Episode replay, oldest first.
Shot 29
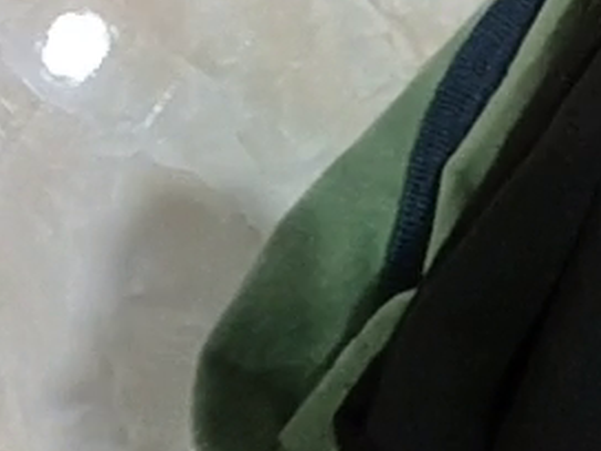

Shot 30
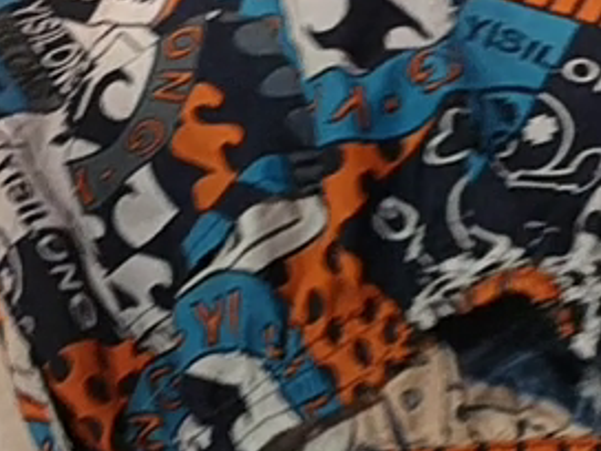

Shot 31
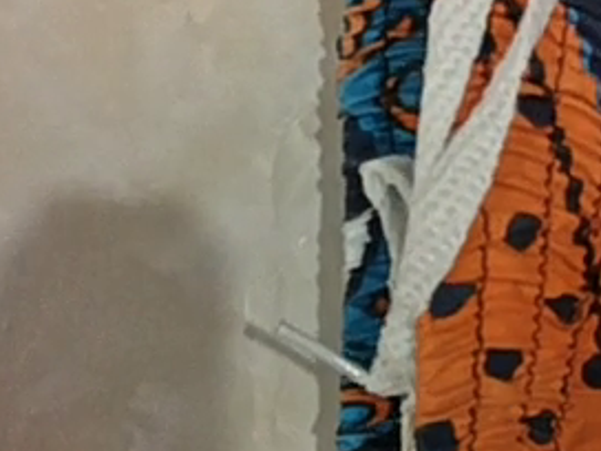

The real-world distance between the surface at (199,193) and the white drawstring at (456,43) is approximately 5.2 centimeters.
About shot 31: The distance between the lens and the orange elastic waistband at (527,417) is 9.7 centimeters.
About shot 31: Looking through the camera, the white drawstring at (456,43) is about 8.9 centimeters away.
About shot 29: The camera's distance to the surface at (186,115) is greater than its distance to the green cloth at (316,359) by 3.4 centimeters.
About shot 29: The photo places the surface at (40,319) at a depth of 15.6 centimeters.
